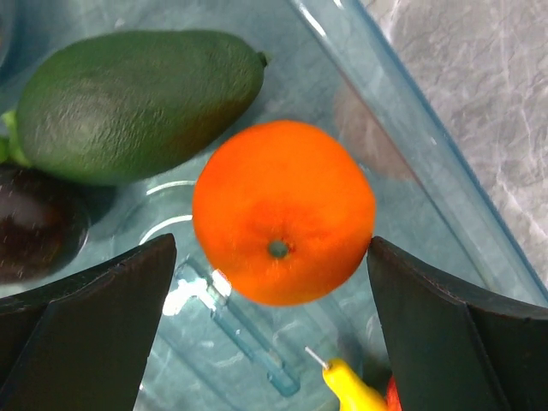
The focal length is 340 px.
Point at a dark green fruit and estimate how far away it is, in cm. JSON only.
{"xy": [129, 103], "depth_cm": 12.0}
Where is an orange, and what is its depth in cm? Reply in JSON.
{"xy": [282, 210], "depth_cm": 11.6}
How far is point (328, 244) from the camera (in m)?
0.120
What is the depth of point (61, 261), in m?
0.151
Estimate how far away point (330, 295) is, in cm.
19.8
